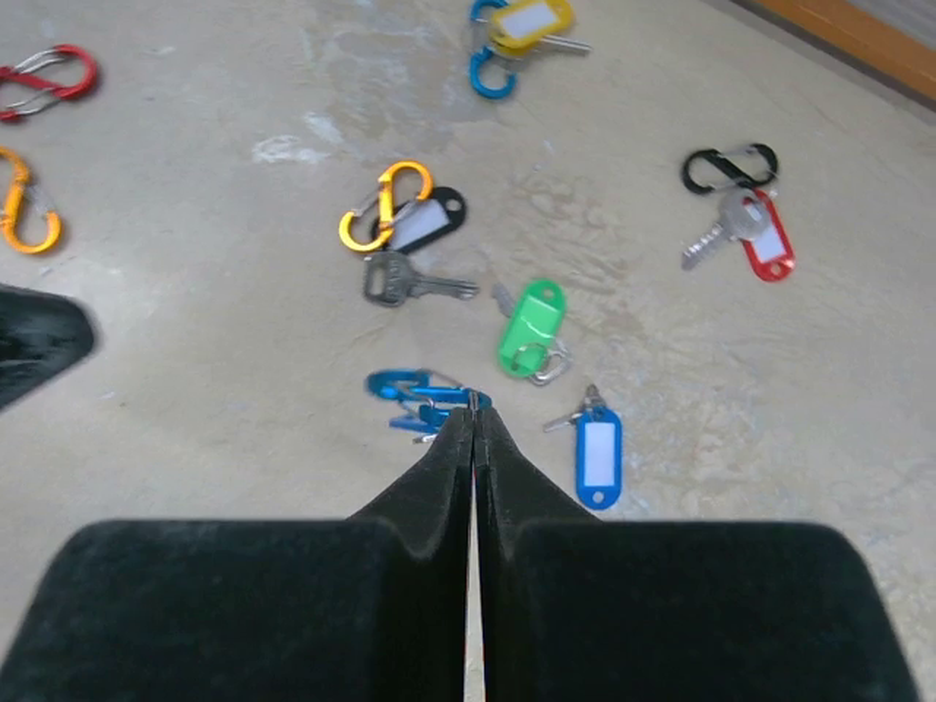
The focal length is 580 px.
1. Counting items across the picture from one side, which side, right or left, should you count from for the green tag @ <534, 322> to be counted after the orange clip @ <382, 196>? Return JSON.
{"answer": "left"}
2. If a visual-servo error is the black clip @ <739, 179>'s pixel position minus the orange clip @ <382, 196>'s, does the x part of that error point left or right? Return JSON.
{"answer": "right"}
3. To help a person at the camera spot the black clip @ <739, 179>, should I tell them it's right or left of the blue clip @ <495, 94>? Return JSON.
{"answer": "right"}
4. Which of the green tag @ <534, 322> or the black clip @ <739, 179> leaves more empty space between itself and the top of the image? Return JSON.
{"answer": "the green tag"}
5. Moving your eyes downward from the top of the picture, which do you hit first: the green tag @ <534, 322> or the orange clip @ <382, 196>? Return JSON.
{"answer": "the orange clip"}
